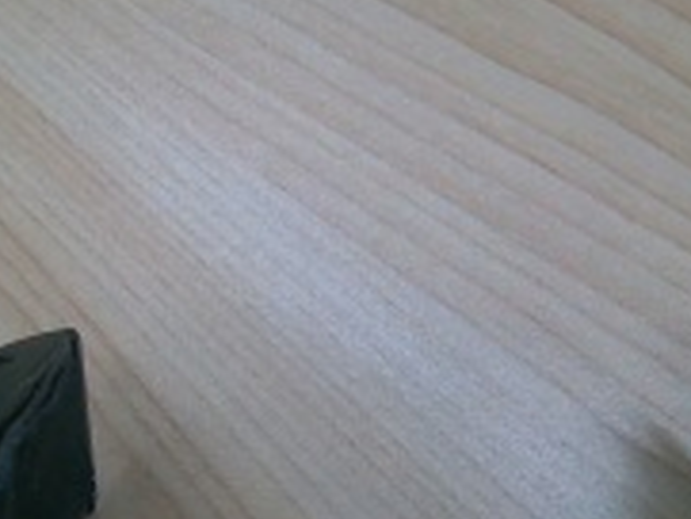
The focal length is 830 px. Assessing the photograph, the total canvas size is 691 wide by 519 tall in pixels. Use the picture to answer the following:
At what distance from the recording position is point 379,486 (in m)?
0.101

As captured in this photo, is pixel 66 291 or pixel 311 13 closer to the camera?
pixel 66 291

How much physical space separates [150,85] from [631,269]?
0.080 metres

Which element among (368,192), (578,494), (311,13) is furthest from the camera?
(311,13)

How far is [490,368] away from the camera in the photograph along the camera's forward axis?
110 mm

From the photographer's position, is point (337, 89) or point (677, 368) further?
point (337, 89)

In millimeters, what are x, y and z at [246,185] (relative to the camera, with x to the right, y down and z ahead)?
(-15, -11, 126)

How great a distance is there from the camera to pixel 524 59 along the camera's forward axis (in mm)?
142

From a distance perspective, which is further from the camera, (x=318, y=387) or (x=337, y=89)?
(x=337, y=89)

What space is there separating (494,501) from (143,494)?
43 mm

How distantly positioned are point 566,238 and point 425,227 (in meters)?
0.021

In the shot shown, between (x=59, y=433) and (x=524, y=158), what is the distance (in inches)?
3.24

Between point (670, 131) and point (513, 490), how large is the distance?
6.6 centimetres

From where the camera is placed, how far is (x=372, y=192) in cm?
12.6

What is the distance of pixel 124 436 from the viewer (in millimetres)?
104

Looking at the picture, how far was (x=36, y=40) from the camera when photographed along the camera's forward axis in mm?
143

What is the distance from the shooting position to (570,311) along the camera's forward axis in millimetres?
115

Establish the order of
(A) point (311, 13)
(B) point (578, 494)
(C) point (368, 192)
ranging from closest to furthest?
(B) point (578, 494) < (C) point (368, 192) < (A) point (311, 13)

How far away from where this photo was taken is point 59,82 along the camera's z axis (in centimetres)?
13.7

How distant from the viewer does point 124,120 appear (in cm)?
13.3

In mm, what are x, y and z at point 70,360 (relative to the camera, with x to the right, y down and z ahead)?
(-28, 10, 83)

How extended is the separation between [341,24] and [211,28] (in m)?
0.022

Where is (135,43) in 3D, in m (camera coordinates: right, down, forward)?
(-0.036, -0.036, 0.142)
